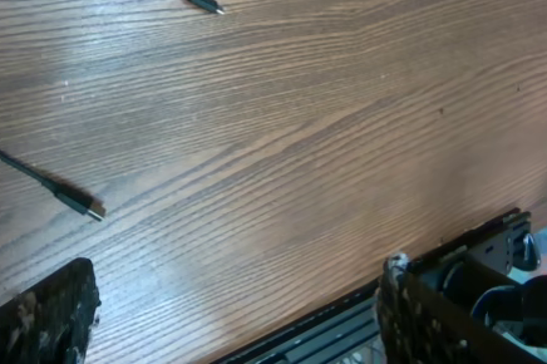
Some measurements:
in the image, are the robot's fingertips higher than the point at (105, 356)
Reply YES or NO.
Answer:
YES
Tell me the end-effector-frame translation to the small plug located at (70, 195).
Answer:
12.5 cm left / 9.5 cm down / 17.6 cm forward
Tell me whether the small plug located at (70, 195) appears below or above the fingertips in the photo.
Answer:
above
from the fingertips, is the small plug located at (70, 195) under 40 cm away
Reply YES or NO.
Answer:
YES
